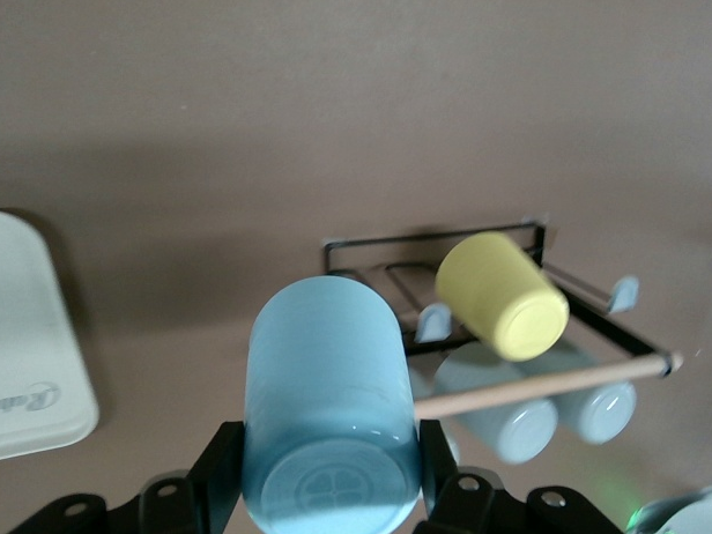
Q1. depth from camera for the blue cup near 325,412
In metres, please. Format: JSON
A1. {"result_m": 0.131}

Q2. Given point 660,475 and point 93,273, return the one closer to the camera. Format: JSON
A2. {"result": "point 93,273"}

Q3. Guess how far point 191,297 is from the lens. In metres, please. Format: JSON
A3. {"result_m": 0.404}

Q4. Where along the depth axis is point 623,501, counting from the camera in metres? Format: JSON
A4. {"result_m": 0.694}

Q5. Does the camera see point 440,64 from a shorter distance than point 157,520? Format: JSON
A5. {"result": false}

